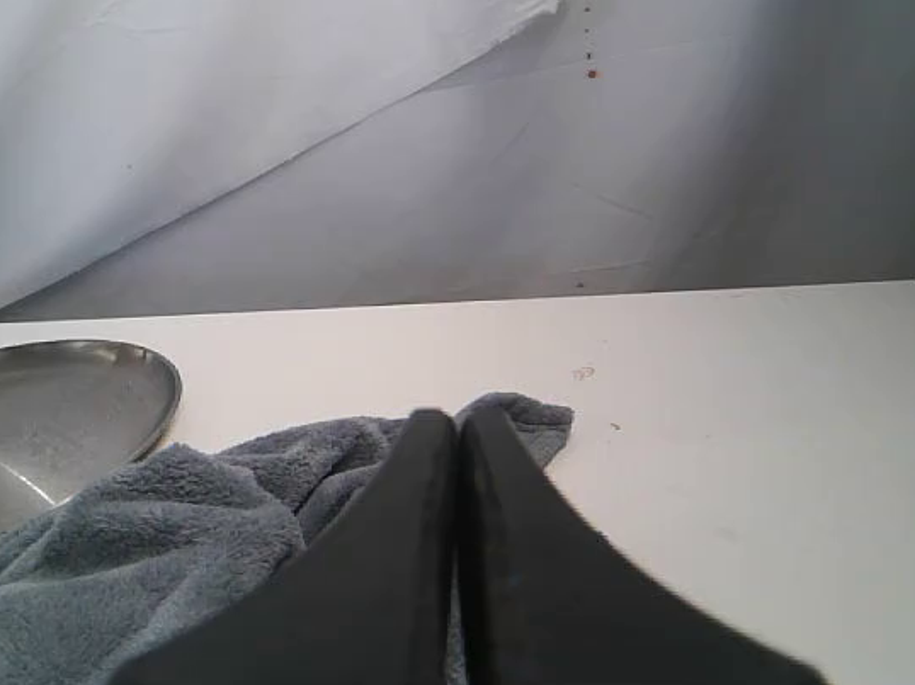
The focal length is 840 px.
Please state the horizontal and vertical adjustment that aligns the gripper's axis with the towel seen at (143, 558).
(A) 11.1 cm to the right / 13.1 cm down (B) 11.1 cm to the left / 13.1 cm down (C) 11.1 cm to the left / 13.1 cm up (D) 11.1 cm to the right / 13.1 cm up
B
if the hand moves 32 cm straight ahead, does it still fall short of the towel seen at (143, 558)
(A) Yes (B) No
B
